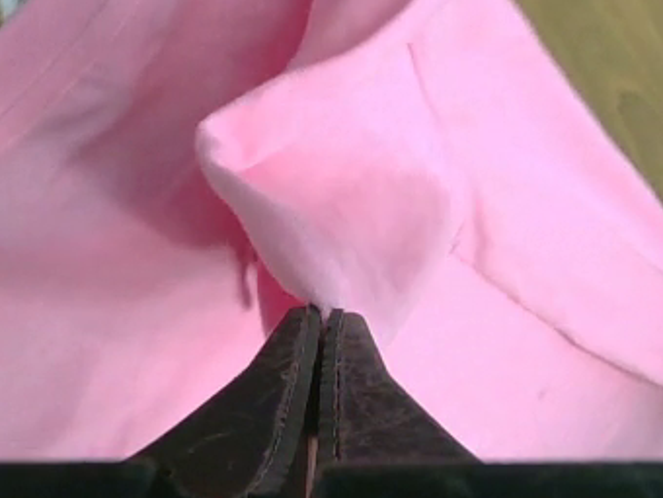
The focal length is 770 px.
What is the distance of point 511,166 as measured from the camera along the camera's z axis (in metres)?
0.363

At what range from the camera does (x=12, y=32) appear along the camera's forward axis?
20.2cm

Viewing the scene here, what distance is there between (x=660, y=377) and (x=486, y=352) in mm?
201

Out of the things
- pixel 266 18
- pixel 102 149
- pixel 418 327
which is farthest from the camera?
pixel 418 327

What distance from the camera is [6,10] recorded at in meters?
0.204

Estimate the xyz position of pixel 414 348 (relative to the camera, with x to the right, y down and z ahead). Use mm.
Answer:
(38, 46, 352)

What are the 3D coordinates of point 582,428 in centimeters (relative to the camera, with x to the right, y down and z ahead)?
(16.4, 11.7, 49.4)

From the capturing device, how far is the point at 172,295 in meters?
0.256

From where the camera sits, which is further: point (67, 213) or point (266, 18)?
point (266, 18)

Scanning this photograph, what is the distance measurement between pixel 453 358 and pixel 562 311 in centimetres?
8.9

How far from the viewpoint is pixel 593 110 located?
415 mm

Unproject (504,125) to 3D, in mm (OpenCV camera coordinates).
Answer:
(81, -57, 353)

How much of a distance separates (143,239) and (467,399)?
0.695 ft

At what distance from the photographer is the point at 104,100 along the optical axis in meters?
0.223

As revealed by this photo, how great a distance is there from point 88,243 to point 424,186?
0.128 m

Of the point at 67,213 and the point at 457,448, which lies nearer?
the point at 457,448

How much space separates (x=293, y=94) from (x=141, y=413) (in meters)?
0.118

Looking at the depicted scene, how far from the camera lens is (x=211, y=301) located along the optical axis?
0.266 m

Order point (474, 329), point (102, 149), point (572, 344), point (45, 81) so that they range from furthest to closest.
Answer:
point (572, 344) > point (474, 329) > point (102, 149) > point (45, 81)

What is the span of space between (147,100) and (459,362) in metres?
0.216

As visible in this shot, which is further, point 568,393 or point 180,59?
point 568,393

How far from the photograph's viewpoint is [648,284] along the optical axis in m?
0.474

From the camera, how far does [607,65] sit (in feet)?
1.355
